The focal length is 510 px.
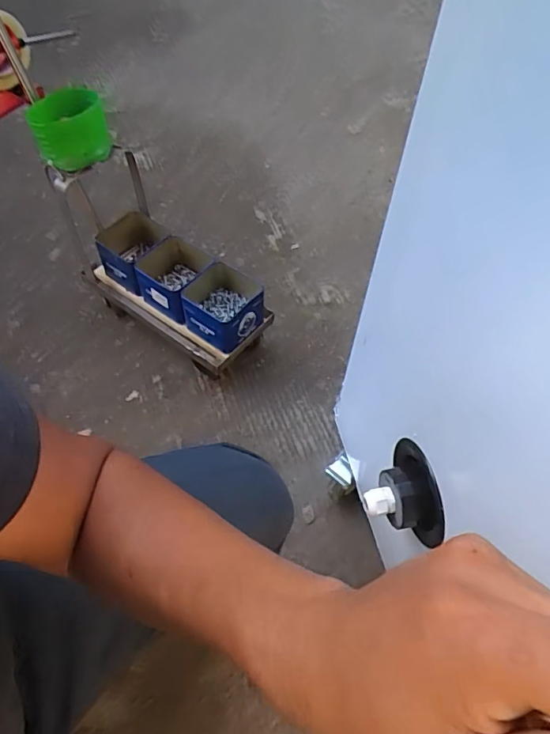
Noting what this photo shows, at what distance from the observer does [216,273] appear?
95.9cm

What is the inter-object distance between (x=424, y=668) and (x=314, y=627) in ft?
0.217

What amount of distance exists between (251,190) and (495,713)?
1364 millimetres

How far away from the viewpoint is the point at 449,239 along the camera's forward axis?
550mm

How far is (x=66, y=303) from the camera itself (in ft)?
3.620

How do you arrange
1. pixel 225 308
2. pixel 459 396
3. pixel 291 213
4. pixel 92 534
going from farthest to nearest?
pixel 291 213
pixel 225 308
pixel 459 396
pixel 92 534

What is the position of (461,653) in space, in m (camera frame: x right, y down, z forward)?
(0.049, 0.075, 0.133)

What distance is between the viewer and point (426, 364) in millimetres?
687

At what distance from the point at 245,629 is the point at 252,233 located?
45.56 inches

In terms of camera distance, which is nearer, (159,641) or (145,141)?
(159,641)

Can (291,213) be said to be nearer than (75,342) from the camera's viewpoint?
No

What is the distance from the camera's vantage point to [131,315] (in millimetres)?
1067

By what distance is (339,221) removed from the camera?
1311 millimetres

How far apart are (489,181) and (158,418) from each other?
2.266ft

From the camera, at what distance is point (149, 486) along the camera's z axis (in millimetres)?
346

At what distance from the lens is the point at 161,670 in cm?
73.7

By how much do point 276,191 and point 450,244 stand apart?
90.1cm

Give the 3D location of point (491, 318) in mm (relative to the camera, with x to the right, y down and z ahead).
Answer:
(270, -61, 634)

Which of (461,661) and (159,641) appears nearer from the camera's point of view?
(461,661)

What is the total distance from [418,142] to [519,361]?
0.349 meters

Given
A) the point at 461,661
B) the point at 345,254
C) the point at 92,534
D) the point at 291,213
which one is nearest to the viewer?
the point at 461,661

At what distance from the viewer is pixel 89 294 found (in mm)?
1110

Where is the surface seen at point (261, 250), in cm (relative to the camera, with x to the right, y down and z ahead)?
(-3.3, -28.2, 122.7)
